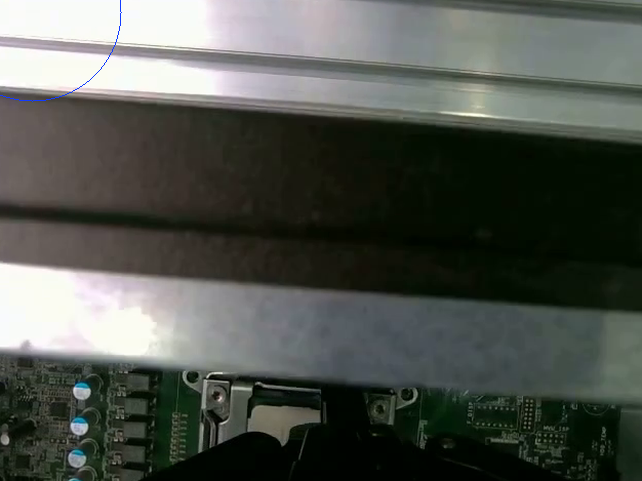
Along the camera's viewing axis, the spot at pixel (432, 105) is 8.1 inches out.
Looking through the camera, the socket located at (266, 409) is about 6.7 inches away.
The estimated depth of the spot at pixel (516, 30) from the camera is 8.0 inches.
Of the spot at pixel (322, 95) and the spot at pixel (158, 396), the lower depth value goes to the spot at pixel (158, 396).
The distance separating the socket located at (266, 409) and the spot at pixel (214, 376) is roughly 1.0 inches.
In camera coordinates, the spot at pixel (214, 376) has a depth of 6.9 inches.
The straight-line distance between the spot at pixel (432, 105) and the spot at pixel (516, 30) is 2.2 inches.
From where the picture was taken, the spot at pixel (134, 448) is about 6.7 inches away.
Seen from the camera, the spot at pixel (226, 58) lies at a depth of 8.1 inches.
